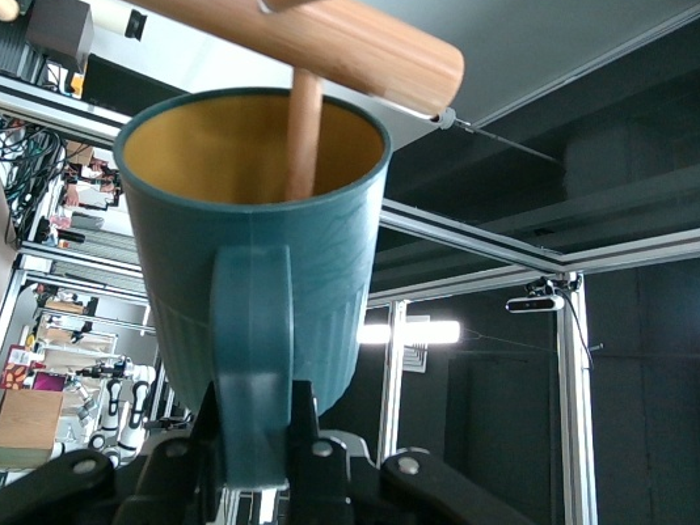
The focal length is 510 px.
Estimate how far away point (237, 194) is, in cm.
19.2
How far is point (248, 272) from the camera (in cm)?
11.4
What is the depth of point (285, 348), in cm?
10.8
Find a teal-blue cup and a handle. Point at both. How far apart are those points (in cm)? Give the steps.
Teal-blue cup: pixel (257, 279), depth: about 11.3 cm
Handle: pixel (252, 321), depth: about 10.8 cm
Offset across the image: about 0.8 cm
Depth offset = 11.3 - 10.8 = 0.5 cm
Total distance = sqrt(offset across the image^2 + depth offset^2) = sqrt(0.8^2 + 0.5^2) = 0.9 cm
